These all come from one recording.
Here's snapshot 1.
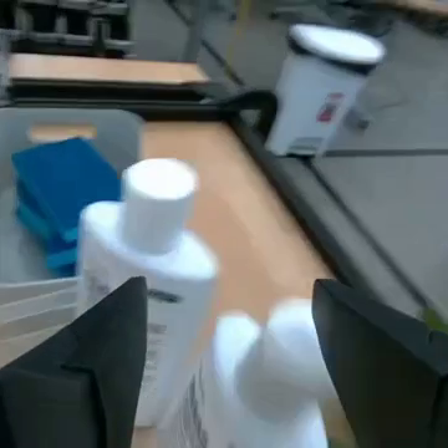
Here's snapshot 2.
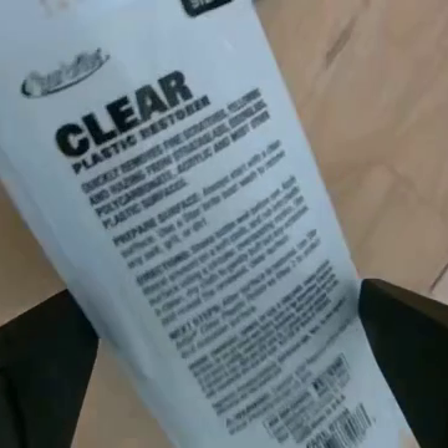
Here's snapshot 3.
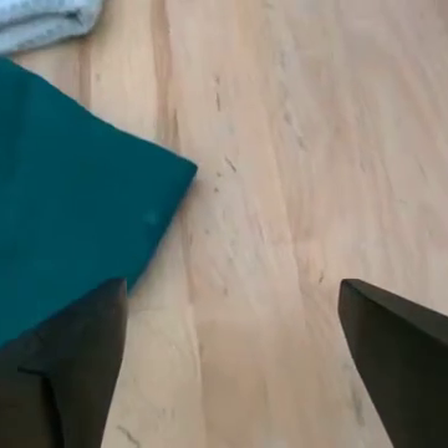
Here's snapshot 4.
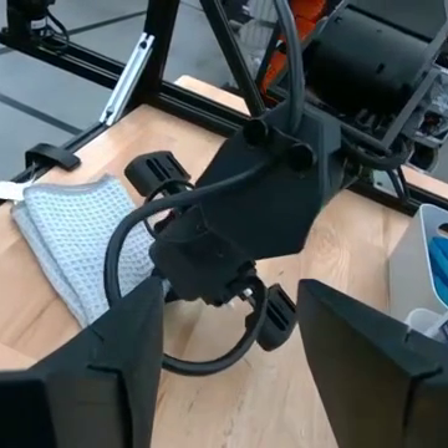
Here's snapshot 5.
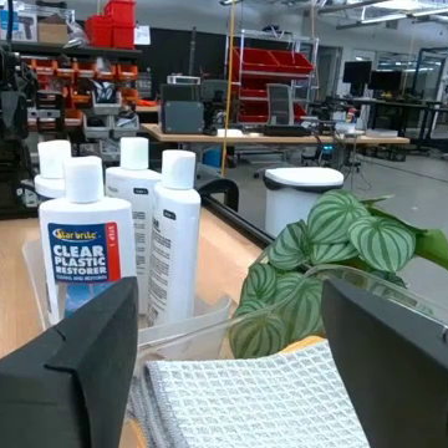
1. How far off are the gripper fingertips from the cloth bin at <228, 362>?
Around 144 mm
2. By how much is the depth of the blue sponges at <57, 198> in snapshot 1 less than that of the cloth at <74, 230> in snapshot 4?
78 mm
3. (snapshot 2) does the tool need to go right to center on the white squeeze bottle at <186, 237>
No
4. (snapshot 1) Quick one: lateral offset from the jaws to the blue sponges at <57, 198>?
Left: 115 mm
